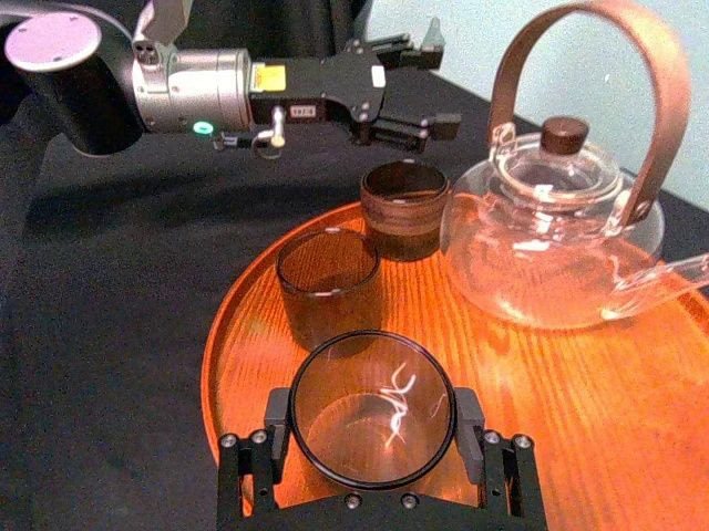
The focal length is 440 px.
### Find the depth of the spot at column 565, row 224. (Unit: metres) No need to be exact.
0.25 m

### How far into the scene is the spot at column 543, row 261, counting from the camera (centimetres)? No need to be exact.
26 cm

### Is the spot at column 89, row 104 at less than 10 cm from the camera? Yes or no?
No

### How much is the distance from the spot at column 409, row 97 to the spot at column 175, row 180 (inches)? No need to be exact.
14 in

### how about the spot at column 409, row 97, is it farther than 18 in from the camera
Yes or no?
Yes

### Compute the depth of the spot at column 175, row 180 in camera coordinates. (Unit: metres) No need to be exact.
0.51 m

